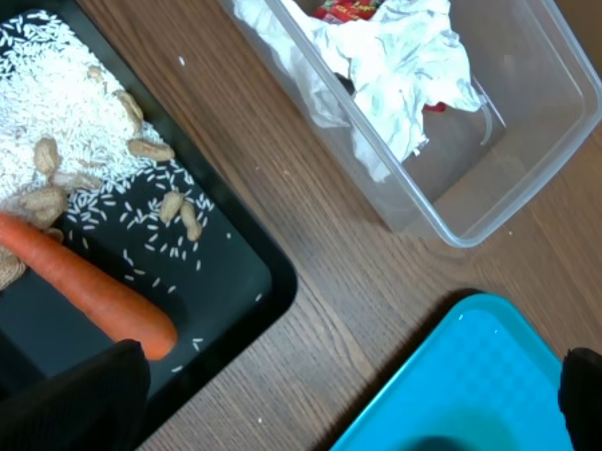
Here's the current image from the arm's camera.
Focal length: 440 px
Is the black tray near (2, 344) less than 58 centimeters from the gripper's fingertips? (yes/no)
Yes
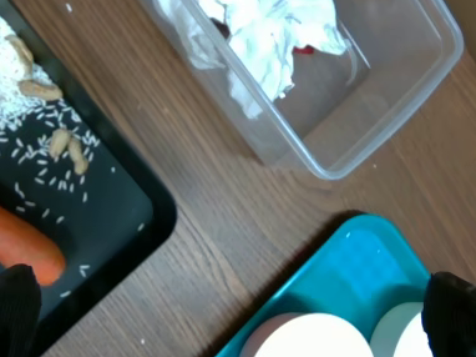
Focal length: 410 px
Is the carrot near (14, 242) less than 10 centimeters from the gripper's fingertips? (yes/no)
No
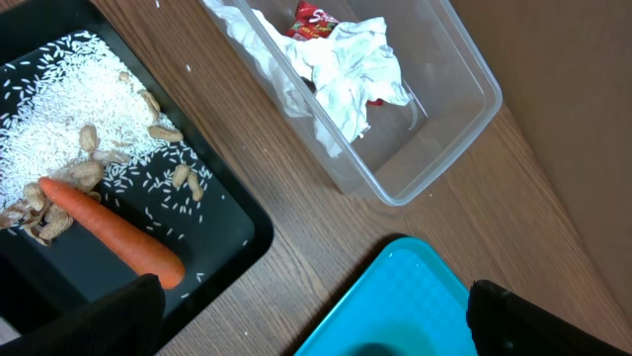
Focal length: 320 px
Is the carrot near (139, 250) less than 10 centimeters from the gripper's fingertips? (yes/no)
No
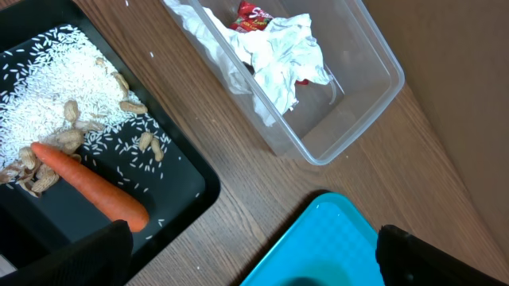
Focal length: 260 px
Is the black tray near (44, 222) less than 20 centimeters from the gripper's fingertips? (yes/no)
No
